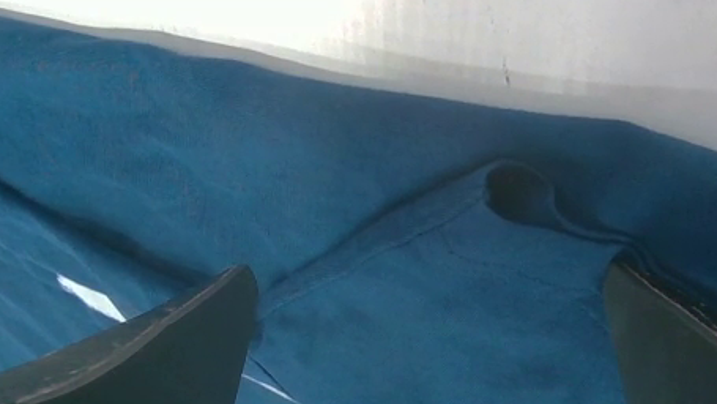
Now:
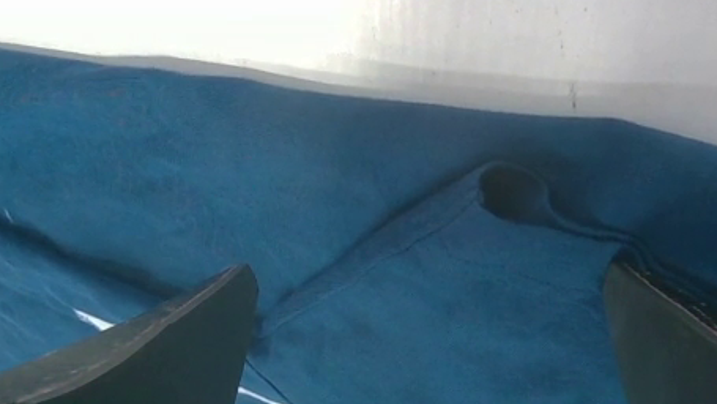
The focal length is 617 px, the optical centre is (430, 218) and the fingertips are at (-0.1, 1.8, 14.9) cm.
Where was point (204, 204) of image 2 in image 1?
[195, 185]
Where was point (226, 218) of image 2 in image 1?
[218, 201]
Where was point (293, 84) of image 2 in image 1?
[292, 70]
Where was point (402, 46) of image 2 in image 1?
[393, 34]
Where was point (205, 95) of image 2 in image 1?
[201, 76]
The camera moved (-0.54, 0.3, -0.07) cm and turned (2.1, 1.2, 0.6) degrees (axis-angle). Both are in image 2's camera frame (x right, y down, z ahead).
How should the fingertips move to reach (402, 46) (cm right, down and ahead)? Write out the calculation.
In image 1: (393, 34)
Lens distortion: small
With the camera's turn undone = (393, 34) rotated by (-2.1, -1.2, -0.6) degrees = (379, 59)
Disparity in x = 379 − 402 = -23 px
Pixels from centre = 379 − 430 = -51 px
Depth = (focal length × move right − pixels from centre × move ahead) ÷ disparity = (617 × (-0.54) − (-51) × (-0.07)) ÷ (-23) = (-333.18 − 3.57) ÷ (-23) = -336.75 ÷ (-23) = 14.6 cm
Right of the camera = (x − centre x) × depth ÷ focal length = (402 − 430) × 14.6 ÷ 617 = -0.7 cm
Down from the camera = (y − centre y) × depth ÷ focal length = (46 − 218) × 14.6 ÷ 617 = -4.1 cm
From the fingertips = (right, down, depth) − fingertips = (-0.7, -4.1, 14.6) − (-0.1, 1.8, 14.9) = (-0.6, -5.9, -0.3) cm
Would closing now pinch that exact spot? no
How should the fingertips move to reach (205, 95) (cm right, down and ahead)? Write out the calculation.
In image 1: (201, 76)
Lens distortion: small
With the camera's turn undone = (201, 76) rotated by (-2.1, -1.2, -0.6) degrees = (187, 101)
Disparity in x = 187 − 205 = -18 px
Pixels from centre = 187 − 430 = -243 px
Depth = (focal length × move right − pixels from centre × move ahead) ÷ disparity = (617 × (-0.54) − (-243) × (-0.07)) ÷ (-18) = (-333.18 − 17.01) ÷ (-18) = -350.19 ÷ (-18) = 19.5 cm
Right of the camera = (x − centre x) × depth ÷ focal length = (205 − 430) × 19.5 ÷ 617 = -7.1 cm
Down from the camera = (y − centre y) × depth ÷ focal length = (95 − 218) × 19.5 ÷ 617 = -3.9 cm
From the fingertips = (right, down, depth) − fingertips = (-7.1, -3.9, 19.5) − (-0.1, 1.8, 14.9) = (-7.0, -5.7, 4.6) cm
Would closing now pinch that exact spot? no
